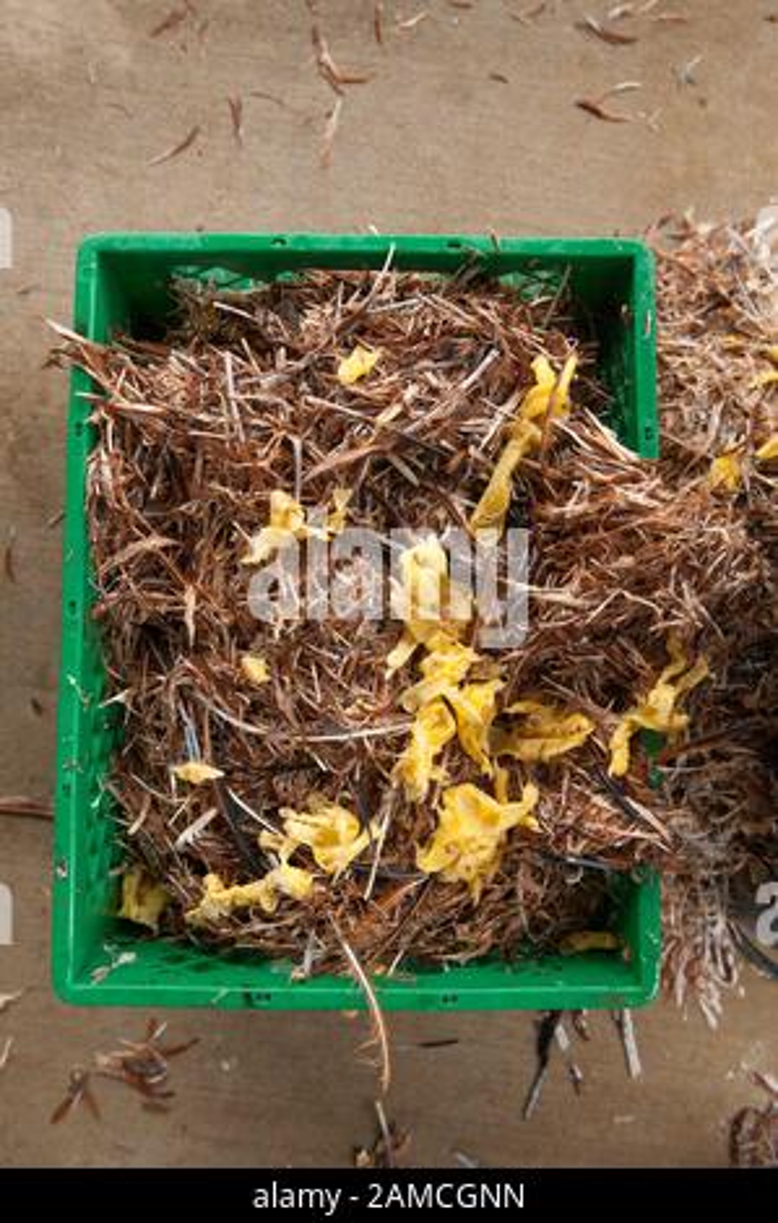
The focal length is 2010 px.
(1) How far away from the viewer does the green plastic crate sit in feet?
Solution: 3.8 ft.
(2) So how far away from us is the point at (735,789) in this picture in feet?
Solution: 4.2 ft.
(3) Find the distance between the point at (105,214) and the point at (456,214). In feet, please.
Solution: 0.8 ft.
